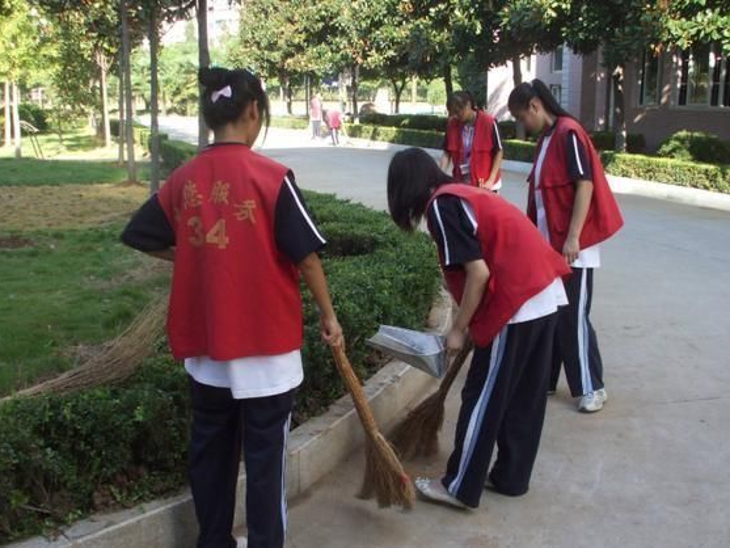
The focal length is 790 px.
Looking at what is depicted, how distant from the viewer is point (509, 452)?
3.25 metres

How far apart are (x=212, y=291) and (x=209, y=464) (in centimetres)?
65

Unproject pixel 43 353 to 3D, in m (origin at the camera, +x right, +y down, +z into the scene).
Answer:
(-2.11, 0.52, 5.21)

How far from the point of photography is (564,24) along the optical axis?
48.6 ft

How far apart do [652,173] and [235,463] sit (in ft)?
41.0

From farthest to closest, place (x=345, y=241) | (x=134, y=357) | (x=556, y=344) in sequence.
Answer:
(x=345, y=241) > (x=556, y=344) > (x=134, y=357)

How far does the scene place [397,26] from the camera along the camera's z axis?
22.6 meters

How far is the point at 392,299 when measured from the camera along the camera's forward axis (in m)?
4.44

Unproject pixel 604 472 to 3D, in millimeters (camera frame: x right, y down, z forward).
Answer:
(1061, 878, 3477)

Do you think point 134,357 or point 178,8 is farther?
point 178,8

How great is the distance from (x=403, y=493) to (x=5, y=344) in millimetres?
3473

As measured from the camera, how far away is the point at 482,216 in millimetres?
2894

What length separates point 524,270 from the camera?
2.93 metres

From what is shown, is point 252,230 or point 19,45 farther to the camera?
point 19,45

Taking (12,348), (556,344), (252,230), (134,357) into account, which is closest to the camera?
(252,230)

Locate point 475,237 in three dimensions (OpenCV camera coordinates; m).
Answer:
(0.40, -0.13, 2.86)

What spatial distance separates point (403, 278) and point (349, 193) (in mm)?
8902

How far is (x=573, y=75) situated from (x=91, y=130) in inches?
943

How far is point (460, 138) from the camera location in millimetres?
6094

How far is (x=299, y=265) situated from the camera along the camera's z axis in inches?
95.5

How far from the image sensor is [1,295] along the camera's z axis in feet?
22.0

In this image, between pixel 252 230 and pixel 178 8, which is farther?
pixel 178 8

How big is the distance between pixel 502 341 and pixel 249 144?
124cm
